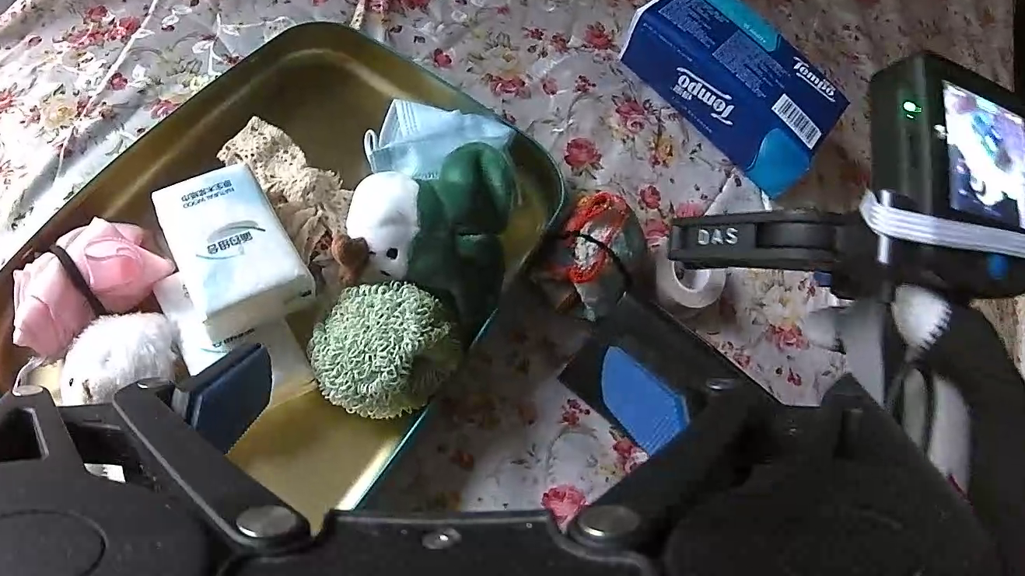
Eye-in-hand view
Q: If the image were flipped left-to-right, on which side of the white tissue pack would the blue mask be, left or right?
[1] left [2] right
A: [1]
Q: Rotate this image 180 degrees: would the white tissue pack then appear lower than the blue mask?
[1] no [2] yes
A: [1]
Q: If a push sent the white tissue pack sliding away from the white-and-green plush, which direction would it head from the camera's viewpoint, right or left?
[1] right [2] left
A: [2]
